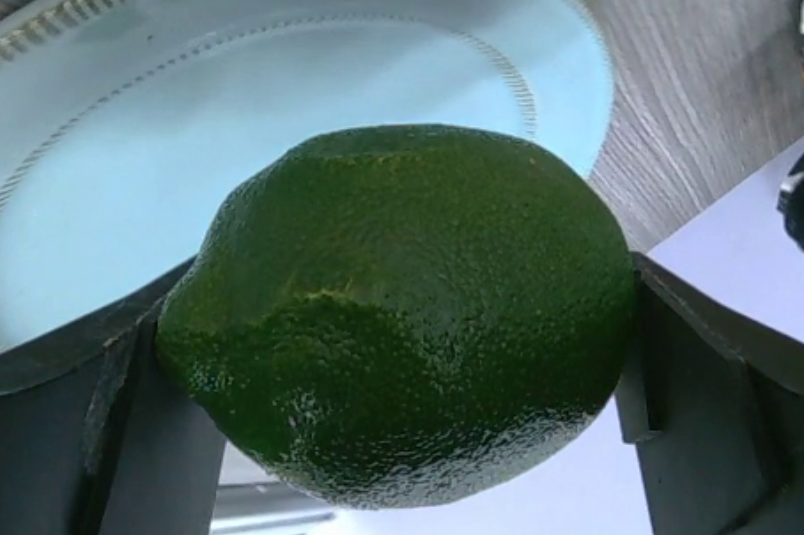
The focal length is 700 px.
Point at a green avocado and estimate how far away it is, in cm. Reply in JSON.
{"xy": [397, 317], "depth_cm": 8.7}
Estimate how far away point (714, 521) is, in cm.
8.8
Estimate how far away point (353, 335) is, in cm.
8.6
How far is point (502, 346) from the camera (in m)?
0.093
